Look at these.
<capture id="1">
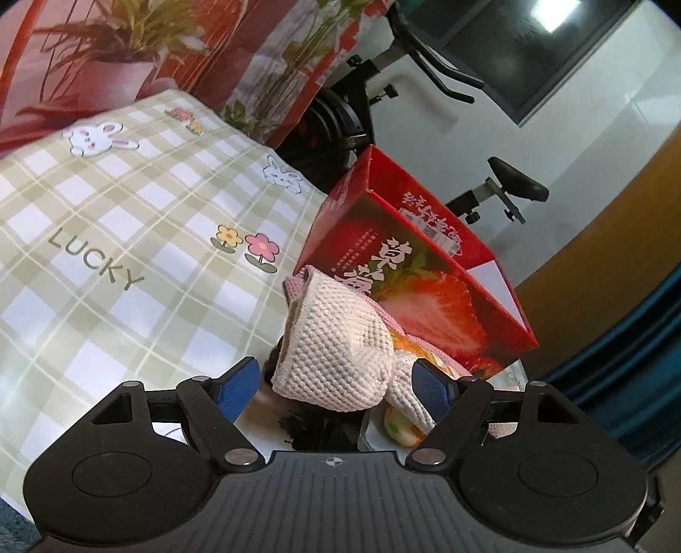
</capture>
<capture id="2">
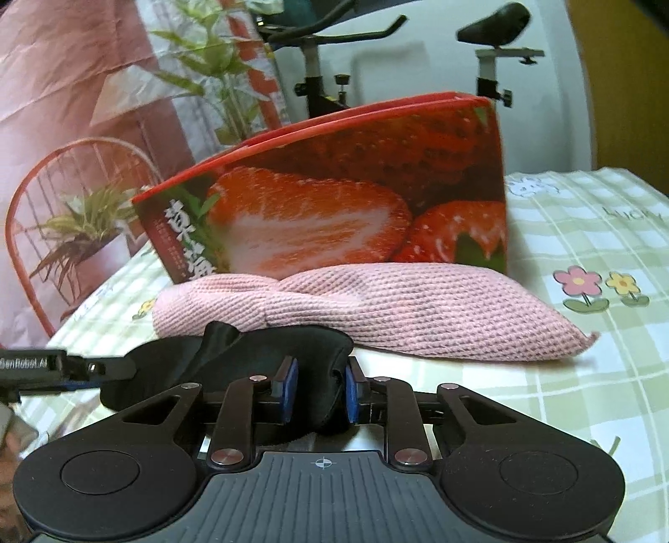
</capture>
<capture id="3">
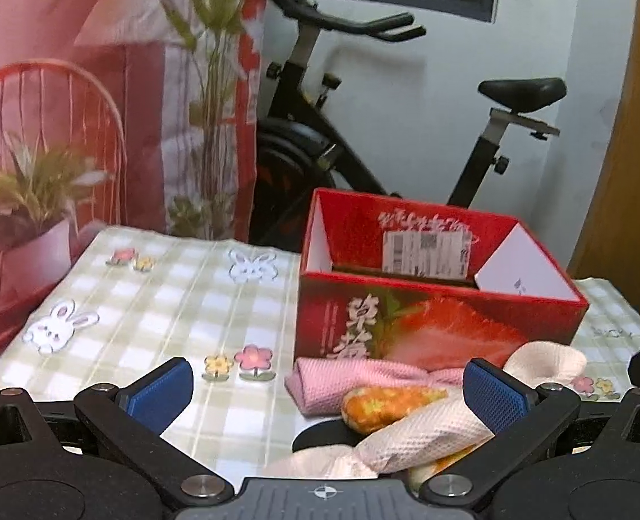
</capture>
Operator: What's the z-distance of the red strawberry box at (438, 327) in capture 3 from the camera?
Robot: roughly 396 millimetres
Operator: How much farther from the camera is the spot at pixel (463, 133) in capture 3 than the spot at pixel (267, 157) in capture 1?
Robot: 828 millimetres
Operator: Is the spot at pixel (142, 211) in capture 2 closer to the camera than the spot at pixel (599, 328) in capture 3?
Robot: yes
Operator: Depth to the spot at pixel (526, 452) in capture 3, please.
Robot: roughly 66 millimetres
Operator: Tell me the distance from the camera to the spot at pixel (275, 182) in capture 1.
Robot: roughly 461 millimetres
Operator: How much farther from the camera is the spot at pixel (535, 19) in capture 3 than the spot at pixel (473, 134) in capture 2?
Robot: 945 millimetres
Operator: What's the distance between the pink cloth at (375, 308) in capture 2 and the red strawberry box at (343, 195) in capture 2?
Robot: roughly 71 millimetres
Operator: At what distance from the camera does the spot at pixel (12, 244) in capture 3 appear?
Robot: roughly 476 millimetres
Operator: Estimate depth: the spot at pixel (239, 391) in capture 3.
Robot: roughly 412 millimetres
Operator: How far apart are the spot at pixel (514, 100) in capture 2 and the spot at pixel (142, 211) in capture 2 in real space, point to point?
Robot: roughly 1184 millimetres
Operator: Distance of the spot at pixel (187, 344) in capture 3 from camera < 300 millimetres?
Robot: no
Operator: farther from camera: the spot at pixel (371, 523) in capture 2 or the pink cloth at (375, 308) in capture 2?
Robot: the pink cloth at (375, 308) in capture 2
